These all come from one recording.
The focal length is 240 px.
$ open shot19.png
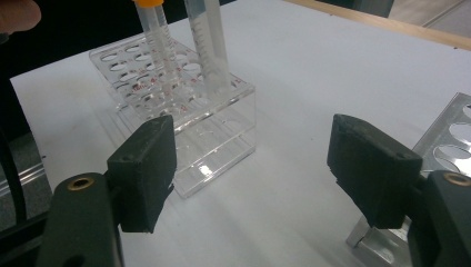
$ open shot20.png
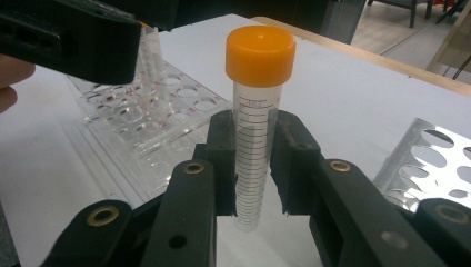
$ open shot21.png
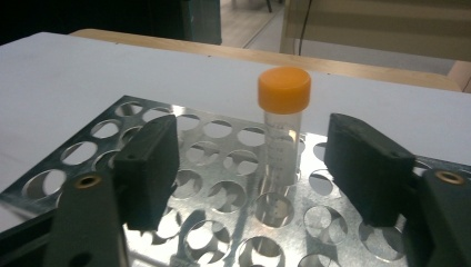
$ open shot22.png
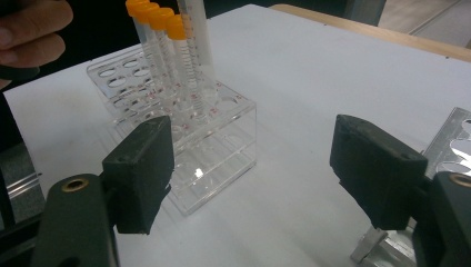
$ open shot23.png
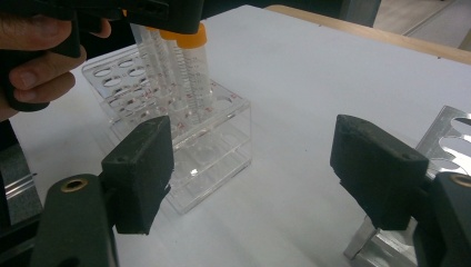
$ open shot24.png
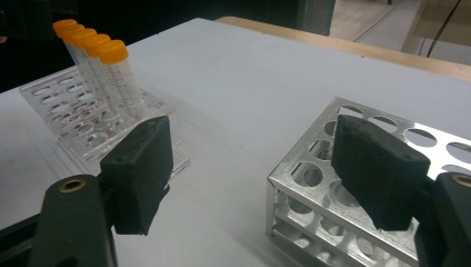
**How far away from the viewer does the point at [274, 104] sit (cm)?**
Somewhere near 31.6 cm.

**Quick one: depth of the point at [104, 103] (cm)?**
It's 21.8 cm away.

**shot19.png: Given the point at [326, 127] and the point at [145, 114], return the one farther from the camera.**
The more distant is the point at [326, 127].

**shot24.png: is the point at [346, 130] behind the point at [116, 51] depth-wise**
No

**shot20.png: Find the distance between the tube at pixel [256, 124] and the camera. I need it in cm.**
7.6 cm or so.

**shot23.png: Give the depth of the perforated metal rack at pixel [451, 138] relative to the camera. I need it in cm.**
Maybe 14.1 cm.

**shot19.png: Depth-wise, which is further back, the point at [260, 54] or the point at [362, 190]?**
The point at [260, 54] is farther.

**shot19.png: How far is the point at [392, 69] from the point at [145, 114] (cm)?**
Around 30.6 cm.

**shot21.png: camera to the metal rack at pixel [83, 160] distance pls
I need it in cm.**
Depth: 14.0 cm.

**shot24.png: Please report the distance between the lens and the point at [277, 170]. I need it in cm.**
That's 14.5 cm.

